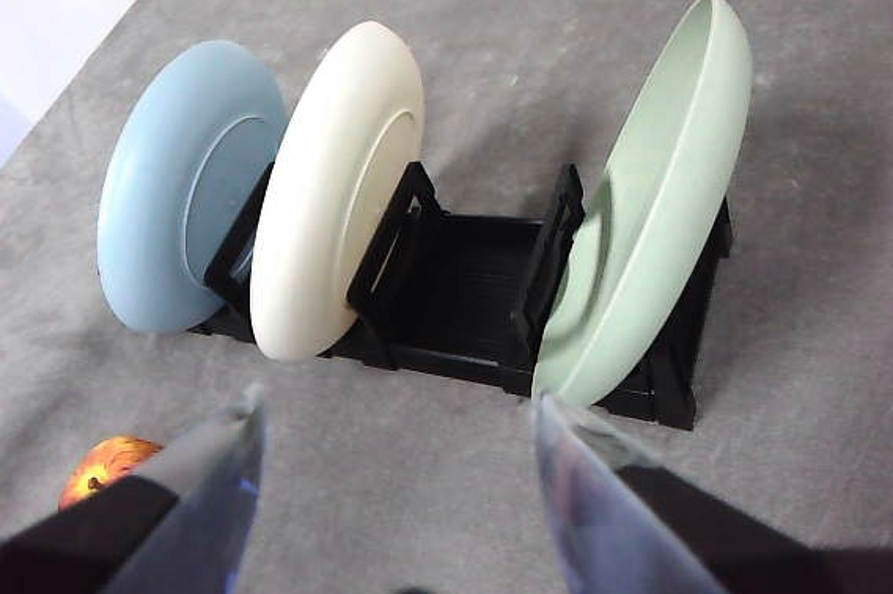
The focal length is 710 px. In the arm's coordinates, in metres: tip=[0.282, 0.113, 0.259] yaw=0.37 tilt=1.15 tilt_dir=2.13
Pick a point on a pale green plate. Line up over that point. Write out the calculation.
Pale green plate: pixel (653, 208)
Going straight down, the gripper lands: below the image
Error right in the image ≈ 0.061 m
Error up in the image ≈ 0.105 m
Image right, in the arm's axes = (cos(yaw), sin(yaw)) = (cos(0.37), sin(0.37)) = (0.932, 0.362)
Image up, in the arm's axes = (-sin(yaw), cos(yaw)) = (-0.362, 0.932)
Move = error right × image right + error up × image up = 0.061 × (0.932, 0.362) + 0.105 × (-0.362, 0.932) = (0.019, 0.120) m
New position = tip + move = (0.282, 0.113) + (0.019, 0.120) = (0.301, 0.233) m
Length of the move = √(0.019² + 0.120²) = 0.121 m
Lined up before moving (within 0.02 m)? 0.121 ≥ 0.02, so no
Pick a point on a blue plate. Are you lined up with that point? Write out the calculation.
Blue plate: pixel (203, 132)
Going straight down, the gripper lands: below the image
Error right in the image ≈ -0.165 m
Error up in the image ≈ 0.280 m
Image right, in the arm's axes = (cos(yaw), sin(yaw)) = (cos(0.37), sin(0.37)) = (0.932, 0.362)
Image up, in the arm's axes = (-sin(yaw), cos(yaw)) = (-0.362, 0.932)
Move = error right × image right + error up × image up = -0.165 × (0.932, 0.362) + 0.280 × (-0.362, 0.932) = (-0.255, 0.201) m
New position = tip + move = (0.282, 0.113) + (-0.255, 0.201) = (0.027, 0.314) m
Length of the move = √((-0.255)² + 0.201²) = 0.325 m
Lined up (within 0.02 m)? 0.325 ≥ 0.02, so no
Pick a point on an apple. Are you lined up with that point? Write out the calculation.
Apple: pixel (112, 459)
Going straight down, the gripper lands: below the image
Error right in the image ≈ -0.280 m
Error up in the image ≈ 0.145 m
Image right, in the arm's axes = (cos(yaw), sin(yaw)) = (cos(0.37), sin(0.37)) = (0.932, 0.362)
Image up, in the arm's axes = (-sin(yaw), cos(yaw)) = (-0.362, 0.932)
Move = error right × image right + error up × image up = -0.280 × (0.932, 0.362) + 0.145 × (-0.362, 0.932) = (-0.313, 0.034) m
New position = tip + move = (0.282, 0.113) + (-0.313, 0.034) = (-0.031, 0.147) m
Length of the move = √((-0.313)² + 0.034²) = 0.315 m
Lined up (within 0.02 m)? 0.315 ≥ 0.02, so no
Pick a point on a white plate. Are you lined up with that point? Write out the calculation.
White plate: pixel (352, 134)
Going straight down, the gripper lands: below the image
Error right in the image ≈ -0.053 m
Error up in the image ≈ 0.201 m
Image right, in the arm's axes = (cos(yaw), sin(yaw)) = (cos(0.37), sin(0.37)) = (0.932, 0.362)
Image up, in the arm's axes = (-sin(yaw), cos(yaw)) = (-0.362, 0.932)
Move = error right × image right + error up × image up = -0.053 × (0.932, 0.362) + 0.201 × (-0.362, 0.932) = (-0.122, 0.168) m
New position = tip + move = (0.282, 0.113) + (-0.122, 0.168) = (0.160, 0.281) m
Length of the move = √((-0.122)² + 0.168²) = 0.208 m
Lined up (within 0.02 m)? 0.208 ≥ 0.02, so no
